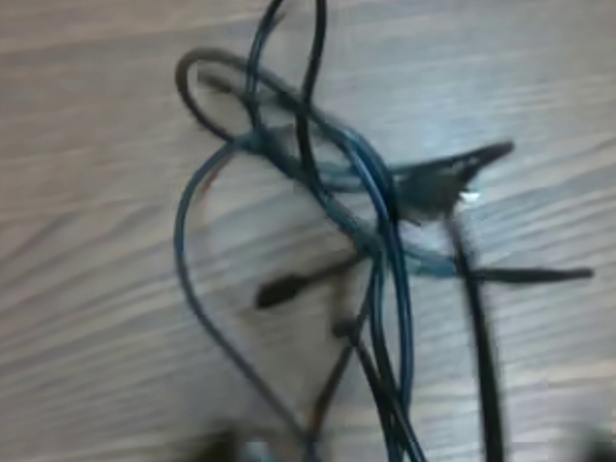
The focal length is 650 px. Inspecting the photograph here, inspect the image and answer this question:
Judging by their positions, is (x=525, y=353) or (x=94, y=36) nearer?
(x=525, y=353)

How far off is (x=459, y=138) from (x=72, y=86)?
8.18 inches

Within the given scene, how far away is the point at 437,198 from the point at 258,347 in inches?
4.92

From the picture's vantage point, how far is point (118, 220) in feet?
1.190

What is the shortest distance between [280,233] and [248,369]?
0.074 metres

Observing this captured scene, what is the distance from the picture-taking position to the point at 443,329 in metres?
0.345

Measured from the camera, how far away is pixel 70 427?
1.182ft

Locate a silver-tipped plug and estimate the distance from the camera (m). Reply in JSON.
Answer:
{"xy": [465, 174], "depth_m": 0.348}

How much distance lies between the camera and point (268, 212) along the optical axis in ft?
1.169

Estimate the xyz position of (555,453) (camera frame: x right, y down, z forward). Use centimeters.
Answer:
(13.5, 12.2, 33.7)

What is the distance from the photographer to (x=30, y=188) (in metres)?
0.367

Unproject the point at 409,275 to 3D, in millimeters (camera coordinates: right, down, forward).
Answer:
(56, 24, 348)

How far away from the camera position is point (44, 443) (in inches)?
14.21

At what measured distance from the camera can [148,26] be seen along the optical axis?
36.6cm

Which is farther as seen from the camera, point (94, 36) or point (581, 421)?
point (94, 36)

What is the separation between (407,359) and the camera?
0.346m

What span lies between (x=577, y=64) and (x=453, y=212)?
0.110 metres

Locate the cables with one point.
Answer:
[351, 216]
